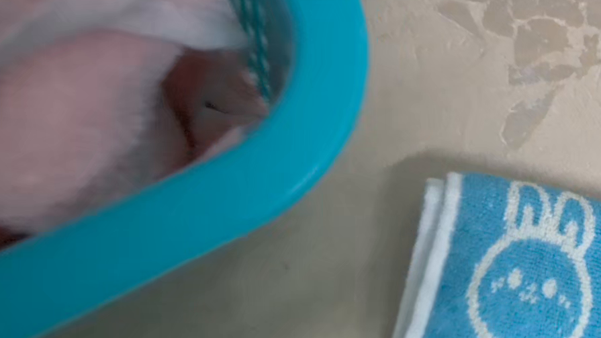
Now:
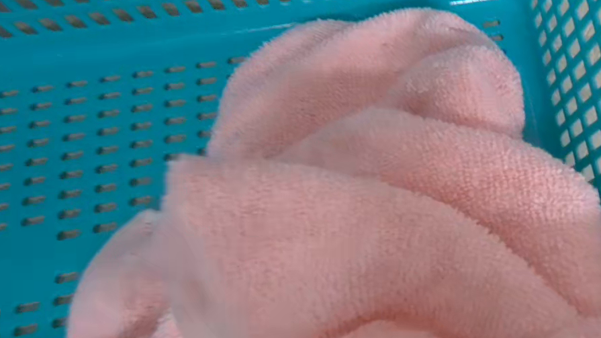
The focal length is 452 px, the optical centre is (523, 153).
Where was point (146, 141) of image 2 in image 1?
out of view
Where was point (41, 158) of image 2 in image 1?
out of view
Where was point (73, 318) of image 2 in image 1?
out of view
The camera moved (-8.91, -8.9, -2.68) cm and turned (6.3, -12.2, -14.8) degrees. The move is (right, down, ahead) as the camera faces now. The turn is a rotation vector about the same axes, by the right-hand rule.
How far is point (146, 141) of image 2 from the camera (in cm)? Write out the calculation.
Same point in image 1: out of view, so can't triangulate
Depth ≈ 22.4 cm
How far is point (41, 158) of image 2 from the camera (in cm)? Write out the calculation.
Same point in image 1: out of view, so can't triangulate
Depth ≈ 21.6 cm
